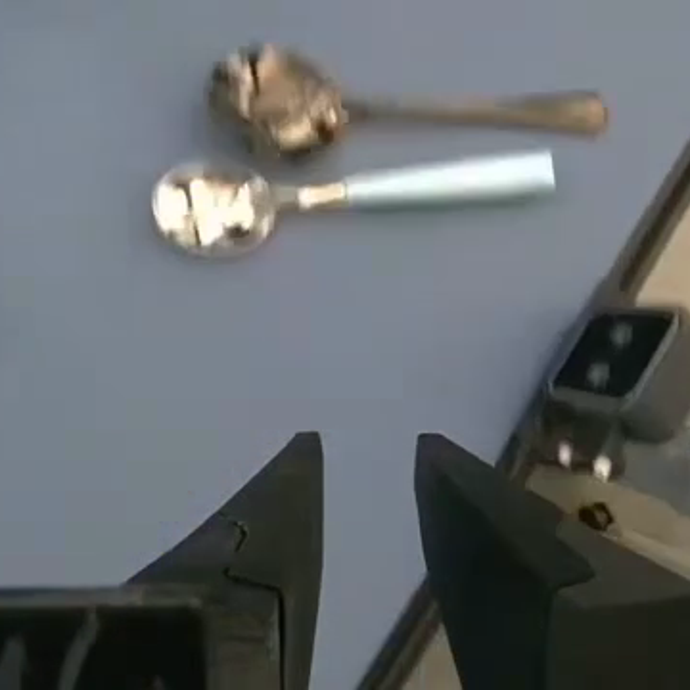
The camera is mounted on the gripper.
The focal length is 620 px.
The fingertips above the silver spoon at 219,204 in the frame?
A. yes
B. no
B
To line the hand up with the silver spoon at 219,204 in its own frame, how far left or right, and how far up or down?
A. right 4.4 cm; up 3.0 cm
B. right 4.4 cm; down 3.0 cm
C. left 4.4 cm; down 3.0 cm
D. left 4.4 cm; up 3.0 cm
D
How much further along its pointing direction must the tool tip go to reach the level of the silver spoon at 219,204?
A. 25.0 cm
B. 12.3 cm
B
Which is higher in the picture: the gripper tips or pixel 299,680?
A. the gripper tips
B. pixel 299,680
A
